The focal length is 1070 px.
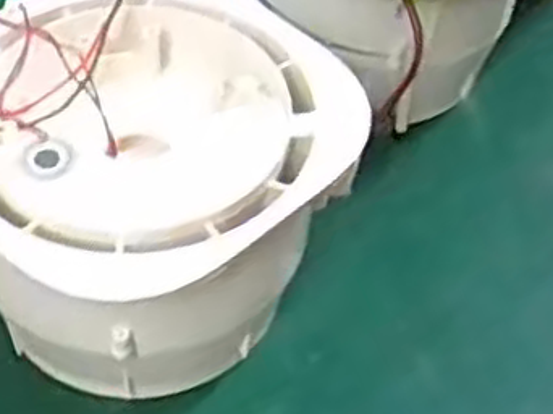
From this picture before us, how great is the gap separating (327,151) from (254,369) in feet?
0.336

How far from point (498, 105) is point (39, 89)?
24.8 centimetres

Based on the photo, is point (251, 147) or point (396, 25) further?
point (396, 25)

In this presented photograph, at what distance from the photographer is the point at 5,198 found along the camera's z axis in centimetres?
34.7

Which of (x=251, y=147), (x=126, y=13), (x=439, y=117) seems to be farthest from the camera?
(x=439, y=117)

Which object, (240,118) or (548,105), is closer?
(240,118)

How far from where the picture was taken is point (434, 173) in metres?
0.498

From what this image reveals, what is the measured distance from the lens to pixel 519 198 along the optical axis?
19.16 inches

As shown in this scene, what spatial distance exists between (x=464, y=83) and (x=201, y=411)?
8.12 inches

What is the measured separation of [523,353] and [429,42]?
0.136 meters

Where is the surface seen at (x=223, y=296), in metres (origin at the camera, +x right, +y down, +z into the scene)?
(-0.017, 0.029, 0.358)

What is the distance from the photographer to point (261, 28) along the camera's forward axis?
15.85 inches

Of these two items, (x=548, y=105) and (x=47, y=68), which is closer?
(x=47, y=68)

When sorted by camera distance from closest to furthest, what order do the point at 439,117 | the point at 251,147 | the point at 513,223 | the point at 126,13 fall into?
the point at 251,147 < the point at 126,13 < the point at 513,223 < the point at 439,117

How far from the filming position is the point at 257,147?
373 mm

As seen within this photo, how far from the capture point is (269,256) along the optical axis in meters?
0.372

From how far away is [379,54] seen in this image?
0.465 metres

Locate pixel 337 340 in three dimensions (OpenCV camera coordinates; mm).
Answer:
(24, 52, 429)

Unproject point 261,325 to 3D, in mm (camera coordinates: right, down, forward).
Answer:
(-6, 44, 407)

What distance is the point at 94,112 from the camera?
386mm

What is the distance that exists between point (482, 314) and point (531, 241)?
0.152ft

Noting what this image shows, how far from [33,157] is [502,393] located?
197mm

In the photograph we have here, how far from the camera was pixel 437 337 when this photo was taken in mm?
433
